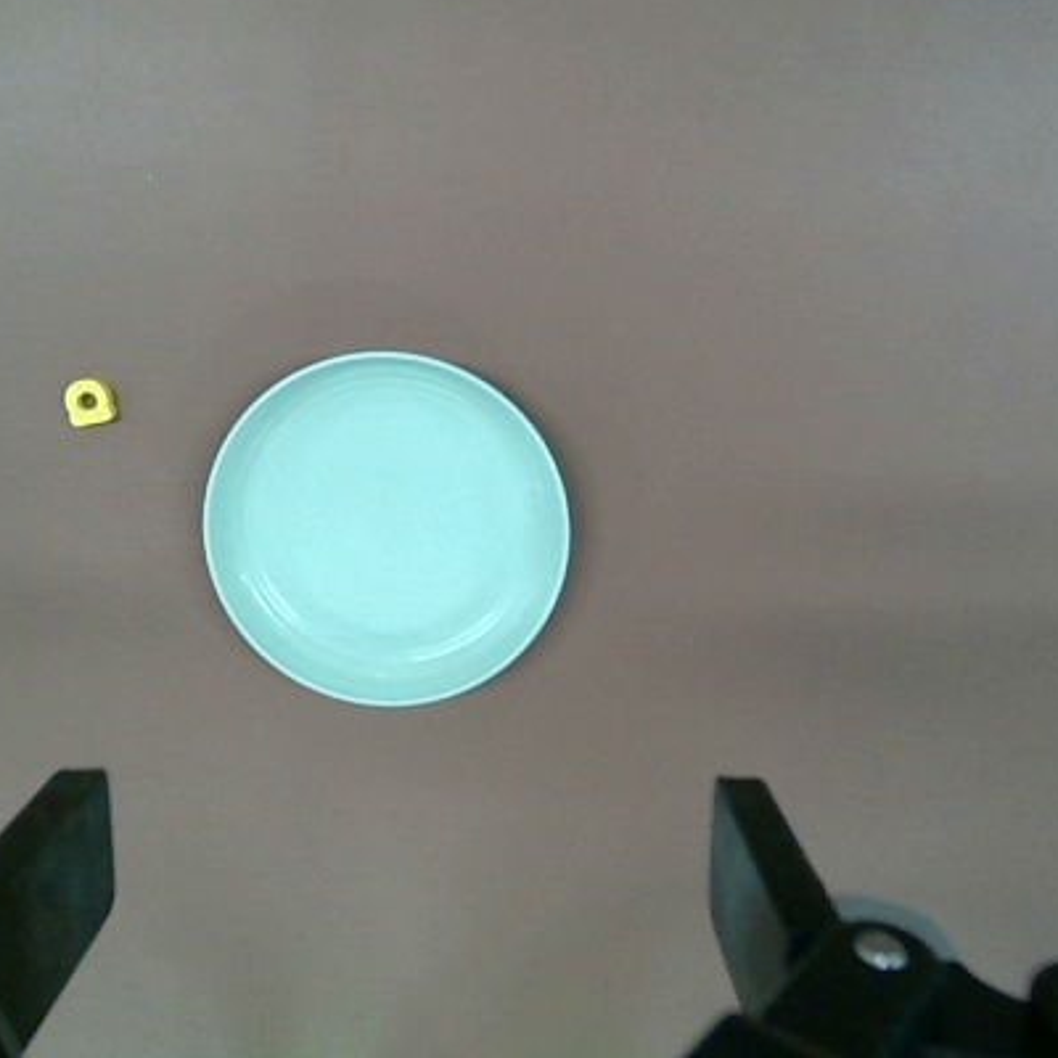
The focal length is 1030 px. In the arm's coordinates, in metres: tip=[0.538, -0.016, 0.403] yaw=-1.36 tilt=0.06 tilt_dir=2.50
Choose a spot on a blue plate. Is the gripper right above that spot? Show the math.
Blue plate: at (384, 495)
Spot straight below the gripper: (493, 424)
Offset right in the image ~ -0.061 m
Offset up in the image ~ -0.040 m
Image right, in the arm's axes = (cos(yaw), sin(yaw)) = (cos(-1.36), sin(-1.36)) = (0.209, -0.978)
Image up, in the arm's axes = (-sin(yaw), cos(yaw)) = (0.978, 0.209)
Move = offset right * image right + offset up * image up = -0.061 * (0.209, -0.978) + (-0.040) * (0.978, 0.209) = (-0.052, 0.051) m
New position = tip + move = (0.538, -0.016) + (-0.052, 0.051) = (0.486, 0.035) m
Length of the move = sqrt((-0.052)**2 + 0.051**2) = 0.073 m
Lined up (within 0.02 m)? 0.073 >= 0.02, so no
